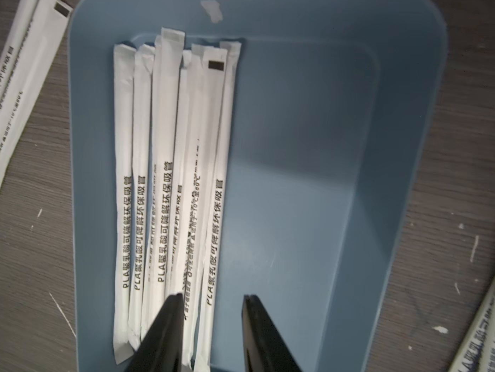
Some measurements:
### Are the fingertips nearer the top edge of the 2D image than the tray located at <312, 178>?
no

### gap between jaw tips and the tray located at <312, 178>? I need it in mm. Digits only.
94

